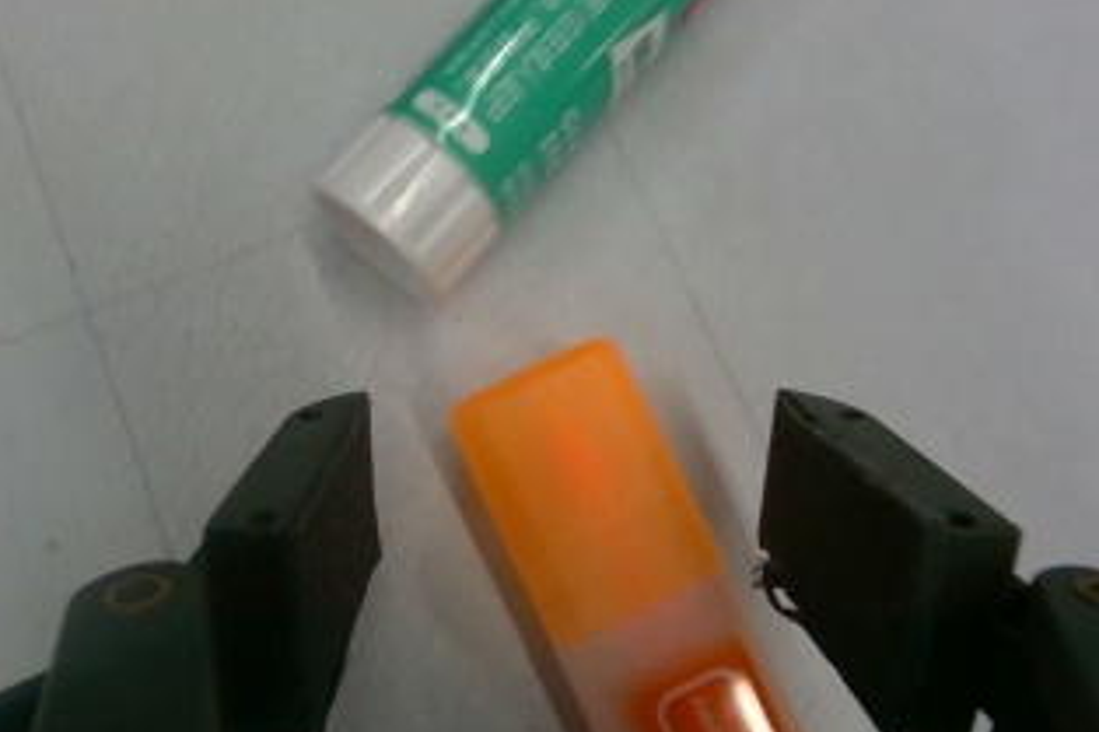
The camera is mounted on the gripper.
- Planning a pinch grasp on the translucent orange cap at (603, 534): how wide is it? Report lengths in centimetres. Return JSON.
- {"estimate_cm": 2.5}
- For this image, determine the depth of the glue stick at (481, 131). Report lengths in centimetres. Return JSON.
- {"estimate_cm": 10.4}
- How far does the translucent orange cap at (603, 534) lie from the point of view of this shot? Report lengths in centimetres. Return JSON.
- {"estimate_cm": 10.2}
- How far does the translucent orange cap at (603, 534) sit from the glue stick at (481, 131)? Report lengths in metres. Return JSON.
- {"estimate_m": 0.057}
